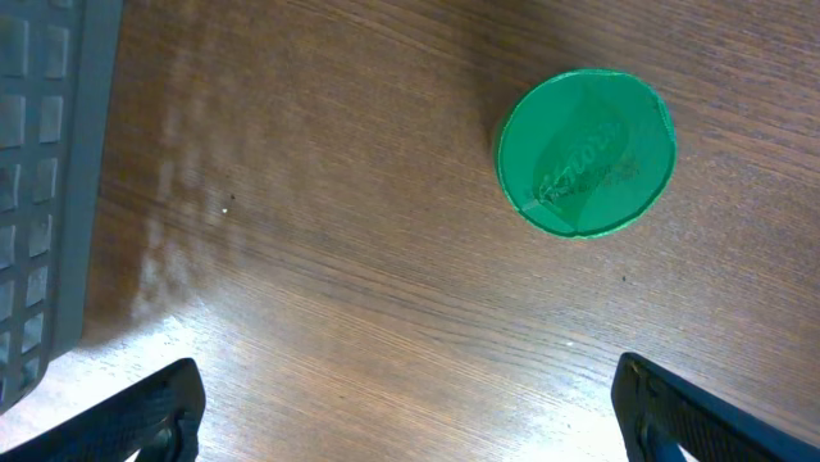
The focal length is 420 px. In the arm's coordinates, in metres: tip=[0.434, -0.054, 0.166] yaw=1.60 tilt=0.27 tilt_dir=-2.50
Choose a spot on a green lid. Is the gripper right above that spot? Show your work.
Green lid: pixel (584, 141)
Spot straight below the gripper: (452, 222)
Gap right in the picture ≈ 0.054 m
Gap up in the picture ≈ 0.052 m
Picture right, in the arm's axes = (cos(yaw), sin(yaw)) = (cos(1.60), sin(1.60)) = (-0.029, 1.000)
Picture up, in the arm's axes = (-sin(yaw), cos(yaw)) = (-1.000, -0.029)
Move = gap right × picture right + gap up × picture up = 0.054 × (-0.029, 1.000) + 0.052 × (-1.000, -0.029) = (-0.054, 0.052) m
Goal = tip + move = (0.434, -0.054) + (-0.054, 0.052) = (0.380, -0.002) m
Length of the move = √((-0.054)² + 0.052²) = 0.075 m
Lined up (within 0.02 m)? 0.075 ≥ 0.02, so no
